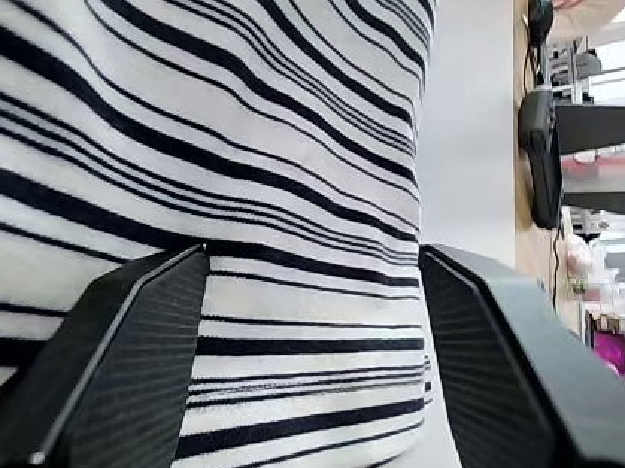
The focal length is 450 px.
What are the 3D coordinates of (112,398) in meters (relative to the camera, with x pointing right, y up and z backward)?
(-0.028, -0.023, -0.064)

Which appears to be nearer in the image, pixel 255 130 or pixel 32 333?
pixel 32 333

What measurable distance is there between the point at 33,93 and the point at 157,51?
0.034 metres

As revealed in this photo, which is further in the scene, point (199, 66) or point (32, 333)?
point (199, 66)

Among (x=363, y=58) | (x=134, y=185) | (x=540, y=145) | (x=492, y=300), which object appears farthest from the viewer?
(x=540, y=145)

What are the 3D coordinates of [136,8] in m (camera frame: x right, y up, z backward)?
(-0.041, 0.053, -0.106)

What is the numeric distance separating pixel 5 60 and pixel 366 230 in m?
0.114

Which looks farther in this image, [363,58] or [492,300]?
[363,58]

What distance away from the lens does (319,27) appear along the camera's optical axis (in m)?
0.147

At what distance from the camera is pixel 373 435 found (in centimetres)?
15.9

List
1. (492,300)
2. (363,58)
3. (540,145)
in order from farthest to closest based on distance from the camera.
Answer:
(540,145) → (363,58) → (492,300)

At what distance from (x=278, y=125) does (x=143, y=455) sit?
0.299 feet

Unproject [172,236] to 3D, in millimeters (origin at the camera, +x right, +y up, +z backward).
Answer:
(-33, -1, -108)

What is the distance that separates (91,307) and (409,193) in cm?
14.0

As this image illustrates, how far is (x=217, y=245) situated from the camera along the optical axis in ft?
0.384

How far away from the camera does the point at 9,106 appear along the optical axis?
0.081 meters

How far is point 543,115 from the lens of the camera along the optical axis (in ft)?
1.837

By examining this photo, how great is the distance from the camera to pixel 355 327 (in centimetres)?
15.5

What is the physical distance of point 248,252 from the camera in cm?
12.3

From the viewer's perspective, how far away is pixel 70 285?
0.089 metres

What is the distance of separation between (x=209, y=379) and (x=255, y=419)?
18 millimetres

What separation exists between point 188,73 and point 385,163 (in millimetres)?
86

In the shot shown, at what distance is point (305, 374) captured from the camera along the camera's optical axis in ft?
0.444
